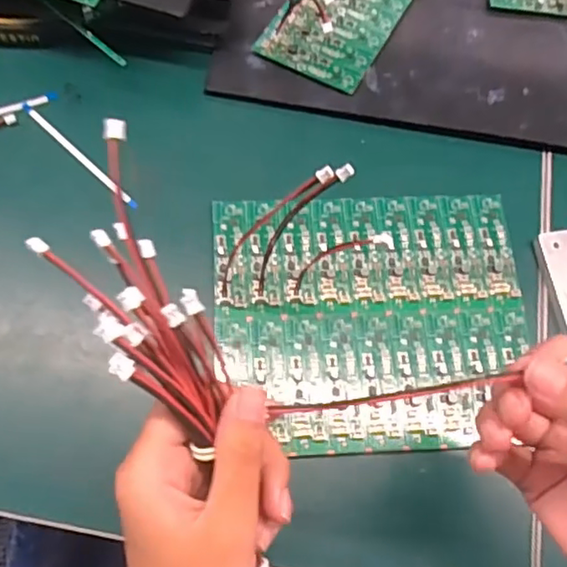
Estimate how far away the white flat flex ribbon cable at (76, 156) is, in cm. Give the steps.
Endpoints: (27, 109), (136, 208)
True size ~ 10.4 cm
Size in the image = sqrt((136 - 27)**2 + (208 - 109)**2) = 147 px
Focal length ~ 600 px
Distance = focal length * true size / size in the image = 600 * 10.4 / 147 = 42.4 cm
